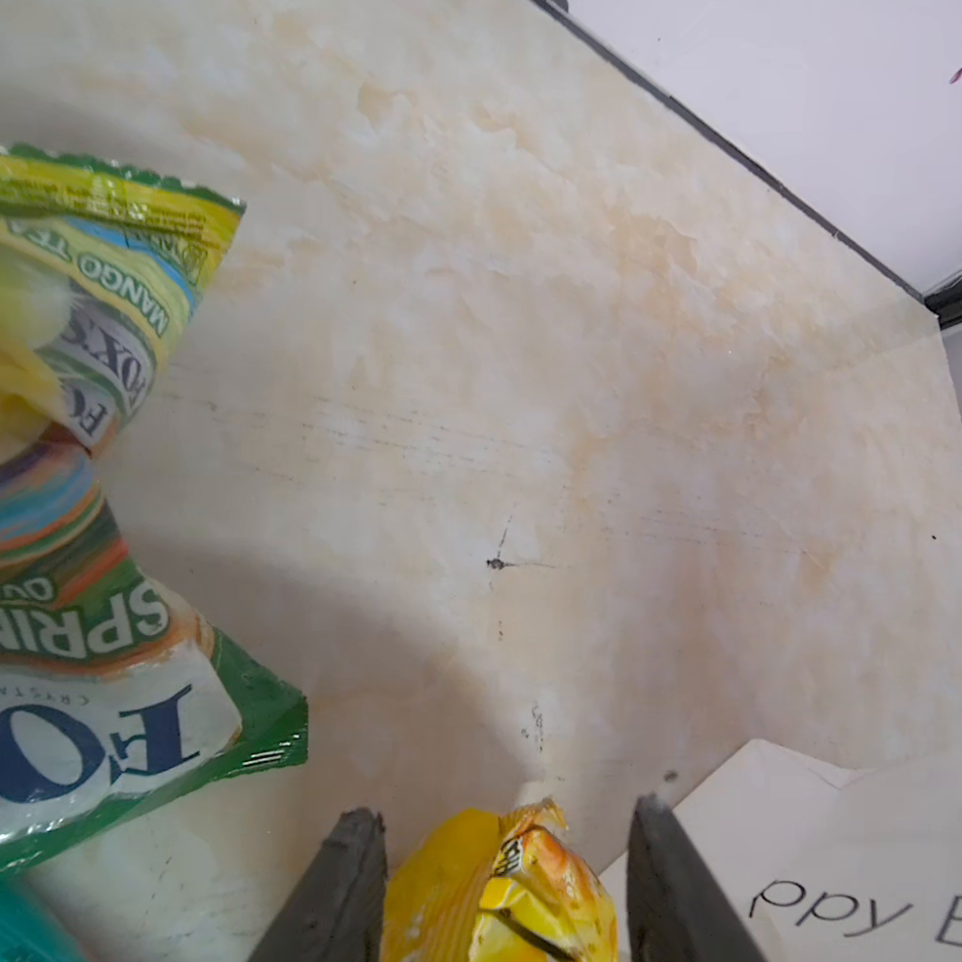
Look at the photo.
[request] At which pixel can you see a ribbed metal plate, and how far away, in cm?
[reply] I don't see the ribbed metal plate anywhere in the frame.
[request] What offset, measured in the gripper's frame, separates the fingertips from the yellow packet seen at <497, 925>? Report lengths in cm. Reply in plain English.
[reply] That's 0.1 cm to the right, 5.6 cm down and 2.3 cm forward.
